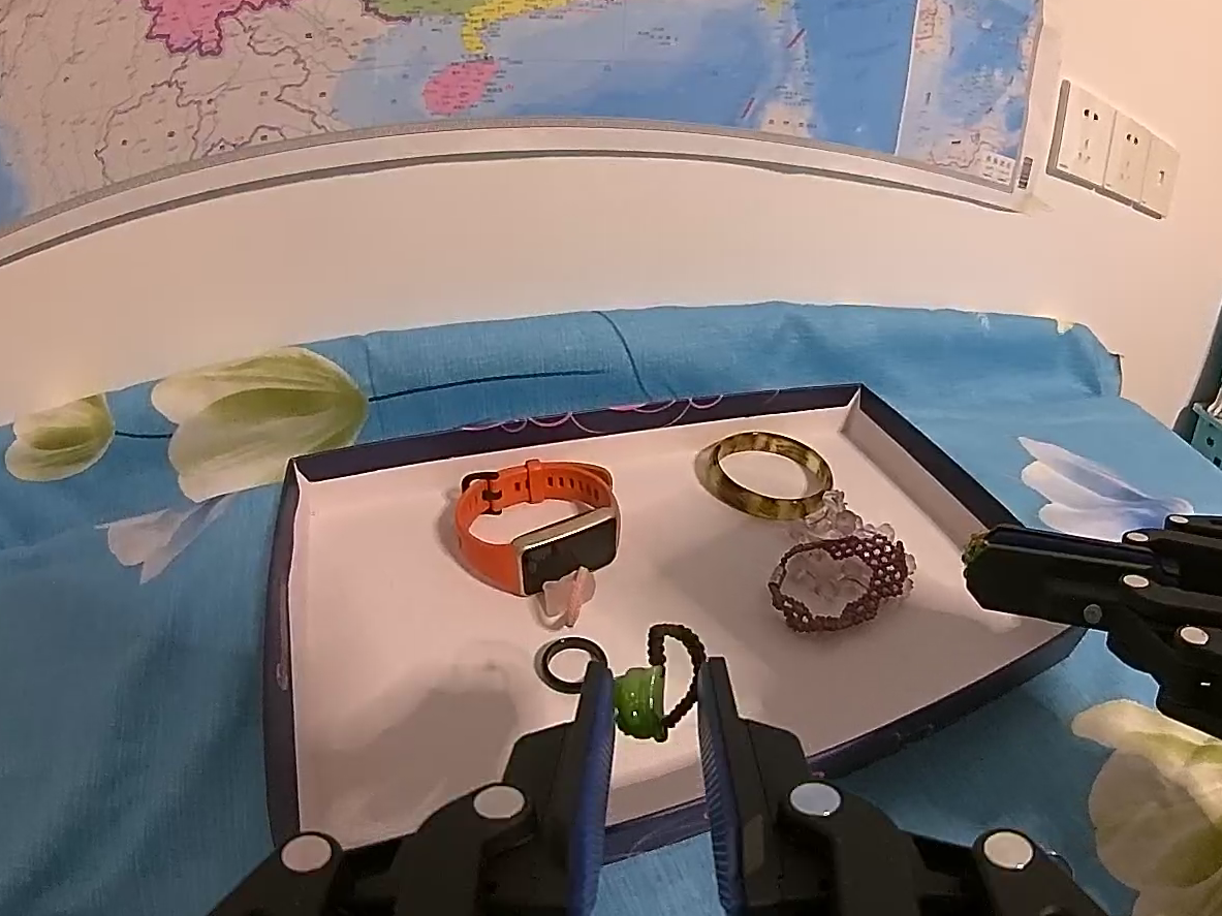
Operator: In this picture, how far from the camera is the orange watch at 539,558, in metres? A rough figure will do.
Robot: ~0.22 m
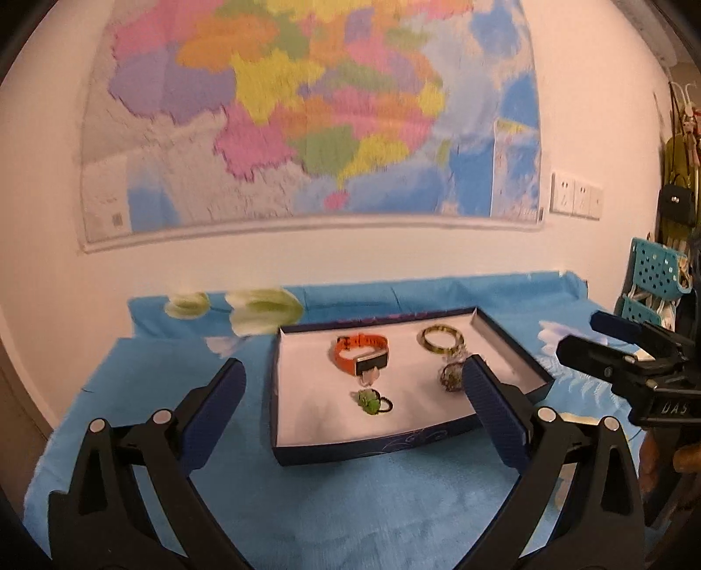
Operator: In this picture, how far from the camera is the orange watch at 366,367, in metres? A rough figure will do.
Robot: ~0.29 m
